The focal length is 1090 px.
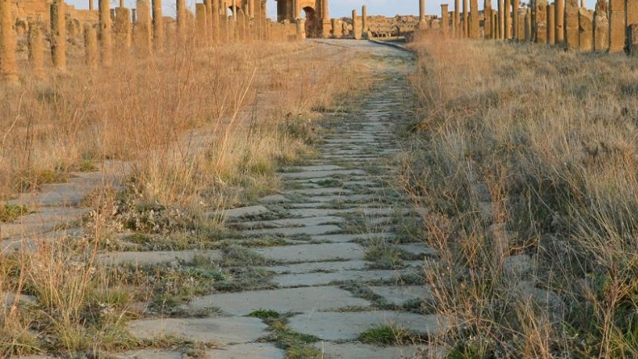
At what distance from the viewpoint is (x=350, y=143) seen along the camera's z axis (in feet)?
43.5

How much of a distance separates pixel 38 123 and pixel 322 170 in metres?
3.83

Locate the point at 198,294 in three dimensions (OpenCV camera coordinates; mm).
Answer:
(-634, 607, 5716)

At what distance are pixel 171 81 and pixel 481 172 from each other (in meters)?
4.24

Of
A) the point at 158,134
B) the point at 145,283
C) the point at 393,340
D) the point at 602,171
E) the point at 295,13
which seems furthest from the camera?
the point at 295,13

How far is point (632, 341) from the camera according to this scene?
4.16m

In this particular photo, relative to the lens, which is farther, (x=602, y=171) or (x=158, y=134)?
(x=158, y=134)

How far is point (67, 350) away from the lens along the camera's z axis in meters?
4.66

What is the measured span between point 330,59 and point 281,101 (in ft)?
53.3

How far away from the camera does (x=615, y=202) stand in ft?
19.5

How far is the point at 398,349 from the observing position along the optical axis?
4.64m

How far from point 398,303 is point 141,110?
209 inches

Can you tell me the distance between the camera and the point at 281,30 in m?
52.2

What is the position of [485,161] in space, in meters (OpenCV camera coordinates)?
(1.36, -0.14, 8.86)

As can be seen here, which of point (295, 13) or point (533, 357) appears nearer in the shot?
point (533, 357)

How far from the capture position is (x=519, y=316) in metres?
4.37

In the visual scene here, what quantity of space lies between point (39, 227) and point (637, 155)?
4239mm

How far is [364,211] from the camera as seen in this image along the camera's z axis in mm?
8045

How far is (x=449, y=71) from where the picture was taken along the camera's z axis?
2069 centimetres

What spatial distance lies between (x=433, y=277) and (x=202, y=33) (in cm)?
1371

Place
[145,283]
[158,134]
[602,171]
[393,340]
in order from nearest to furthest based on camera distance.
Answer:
[393,340] → [145,283] → [602,171] → [158,134]

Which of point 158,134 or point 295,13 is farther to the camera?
point 295,13

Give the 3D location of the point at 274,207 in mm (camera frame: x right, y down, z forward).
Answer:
(-350, 221, 8464)
